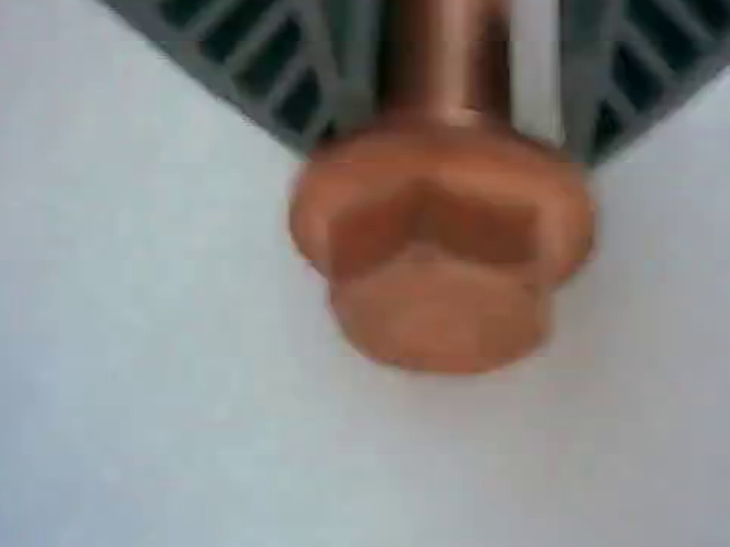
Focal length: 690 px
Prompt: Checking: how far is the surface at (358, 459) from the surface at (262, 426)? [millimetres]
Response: 20 mm

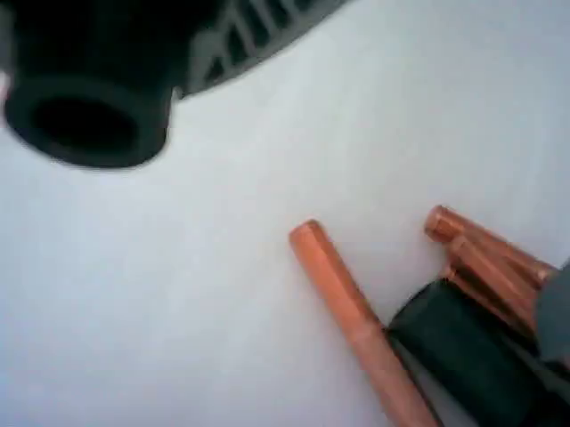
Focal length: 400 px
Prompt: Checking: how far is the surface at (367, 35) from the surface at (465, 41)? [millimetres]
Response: 52 mm

